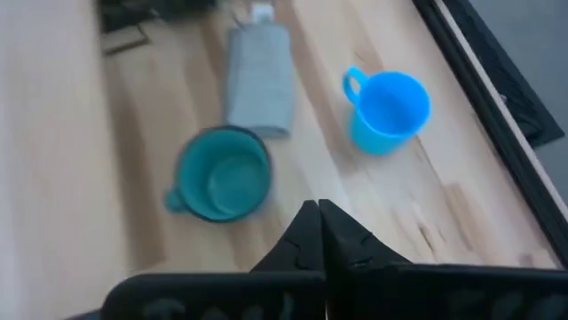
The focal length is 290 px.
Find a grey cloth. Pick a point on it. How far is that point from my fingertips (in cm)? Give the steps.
Where the fingertips would meet: at (312, 211), depth ≈ 10.9 cm
Grey cloth: at (259, 85), depth ≈ 43.1 cm
Forward = object depth - fingertip depth = 43.1 - 10.9 = 32.2 cm
Right of the fingertips ≈ -4.8 cm
Down from the fingertips ≈ -13.2 cm
Total distance = √(forward² + right² + down²) = √(32.2² + (-4.8)² + (-13.2)²) = 35.1 cm
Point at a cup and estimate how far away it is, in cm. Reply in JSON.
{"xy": [224, 173], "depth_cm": 41.3}
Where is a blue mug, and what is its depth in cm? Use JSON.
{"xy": [391, 100], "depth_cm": 39.9}
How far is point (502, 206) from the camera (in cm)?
39.1
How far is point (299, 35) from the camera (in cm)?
47.9
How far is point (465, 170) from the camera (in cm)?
40.6
